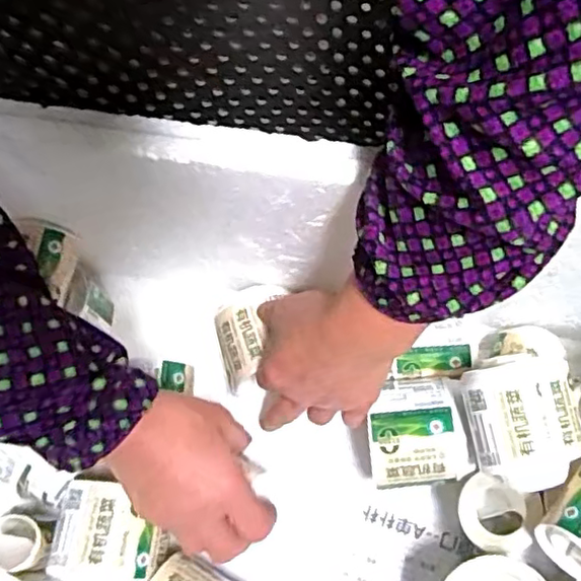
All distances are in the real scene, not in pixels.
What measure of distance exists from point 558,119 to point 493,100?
2.7 cm

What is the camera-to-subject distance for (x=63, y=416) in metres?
0.35

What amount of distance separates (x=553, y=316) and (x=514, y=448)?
0.12 meters

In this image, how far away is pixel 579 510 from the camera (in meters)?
0.36

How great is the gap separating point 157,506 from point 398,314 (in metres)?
0.21

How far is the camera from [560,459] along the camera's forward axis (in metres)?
0.38

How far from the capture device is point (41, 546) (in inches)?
17.90

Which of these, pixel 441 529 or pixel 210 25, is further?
pixel 441 529

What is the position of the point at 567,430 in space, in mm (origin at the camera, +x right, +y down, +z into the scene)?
(167, 85, 370)

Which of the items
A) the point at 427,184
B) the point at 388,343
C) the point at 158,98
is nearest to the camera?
the point at 427,184

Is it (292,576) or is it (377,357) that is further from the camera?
(292,576)

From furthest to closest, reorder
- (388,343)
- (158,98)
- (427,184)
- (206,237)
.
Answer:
1. (206,237)
2. (158,98)
3. (388,343)
4. (427,184)

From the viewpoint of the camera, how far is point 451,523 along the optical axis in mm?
463

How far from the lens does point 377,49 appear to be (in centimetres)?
35.5

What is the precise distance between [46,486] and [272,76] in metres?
0.31

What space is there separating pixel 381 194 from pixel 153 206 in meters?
0.18

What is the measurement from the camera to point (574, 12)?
208mm

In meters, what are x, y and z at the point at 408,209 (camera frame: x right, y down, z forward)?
(0.054, -0.036, 0.287)

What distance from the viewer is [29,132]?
37.8 centimetres

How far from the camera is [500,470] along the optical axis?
1.260ft

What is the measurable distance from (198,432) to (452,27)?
27.0cm

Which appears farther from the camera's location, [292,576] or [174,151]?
[292,576]

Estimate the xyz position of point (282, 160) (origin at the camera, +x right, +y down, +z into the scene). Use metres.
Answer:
(-0.002, -0.069, 0.352)
